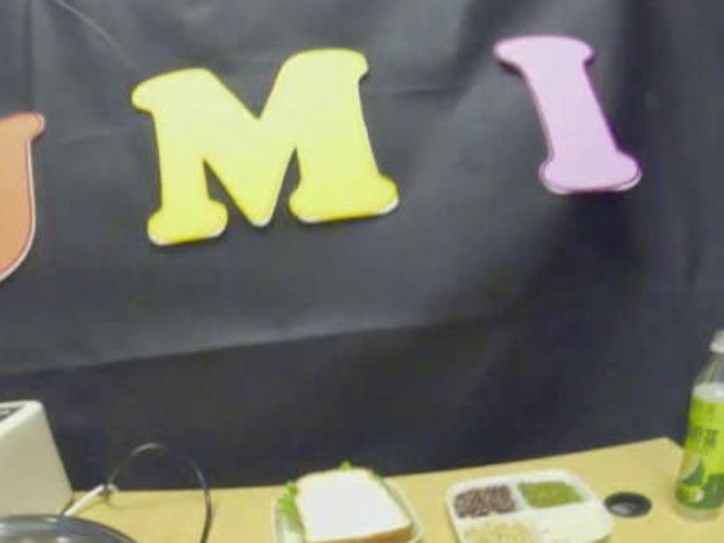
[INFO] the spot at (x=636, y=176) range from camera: 77.6 centimeters
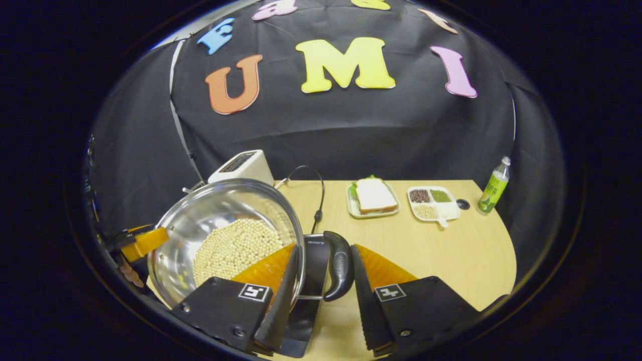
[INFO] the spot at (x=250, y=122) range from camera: 60.5 centimeters
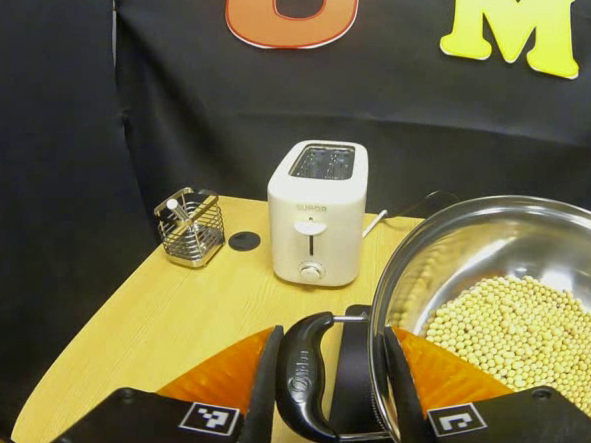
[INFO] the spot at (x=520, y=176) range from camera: 57.8 centimeters
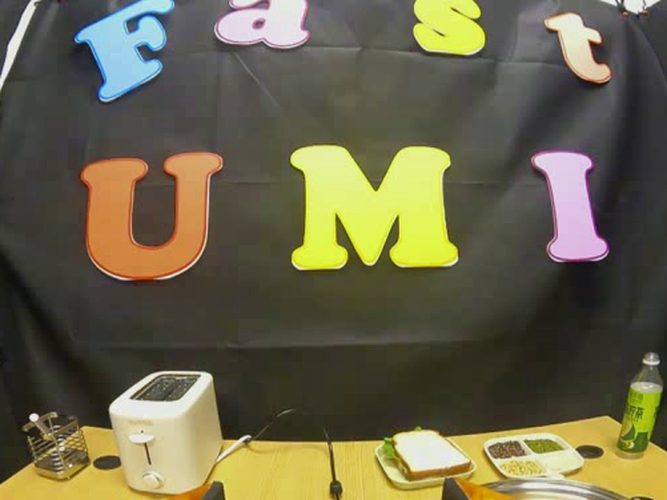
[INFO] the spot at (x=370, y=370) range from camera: 82.7 centimeters
